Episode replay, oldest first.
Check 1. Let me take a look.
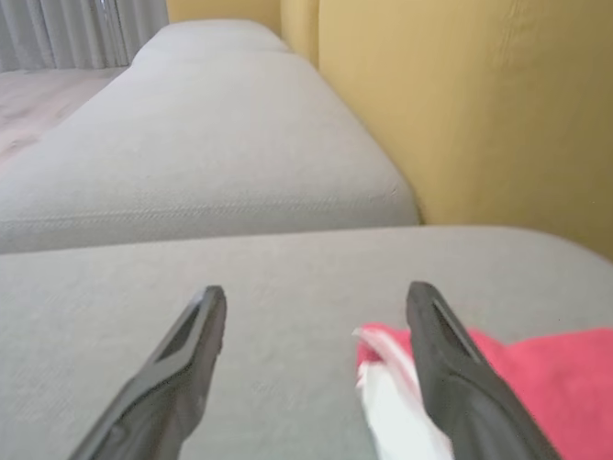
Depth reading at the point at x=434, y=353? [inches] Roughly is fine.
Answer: 3 in.
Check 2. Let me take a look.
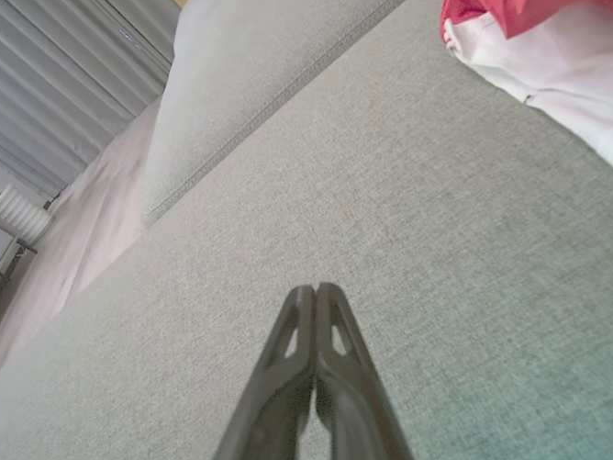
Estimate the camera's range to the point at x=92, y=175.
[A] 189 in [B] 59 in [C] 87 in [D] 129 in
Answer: [D] 129 in
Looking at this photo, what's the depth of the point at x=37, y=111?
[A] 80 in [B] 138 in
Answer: [B] 138 in
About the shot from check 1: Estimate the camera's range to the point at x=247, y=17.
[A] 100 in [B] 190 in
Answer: [A] 100 in
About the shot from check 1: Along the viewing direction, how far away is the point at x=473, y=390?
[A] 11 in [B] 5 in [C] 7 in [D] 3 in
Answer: [D] 3 in
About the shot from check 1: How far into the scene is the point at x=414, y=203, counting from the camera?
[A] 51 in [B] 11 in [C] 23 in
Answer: [C] 23 in
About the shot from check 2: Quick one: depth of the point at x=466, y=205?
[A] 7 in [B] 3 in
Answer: [A] 7 in
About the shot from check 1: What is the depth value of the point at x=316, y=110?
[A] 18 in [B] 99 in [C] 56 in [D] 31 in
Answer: [D] 31 in
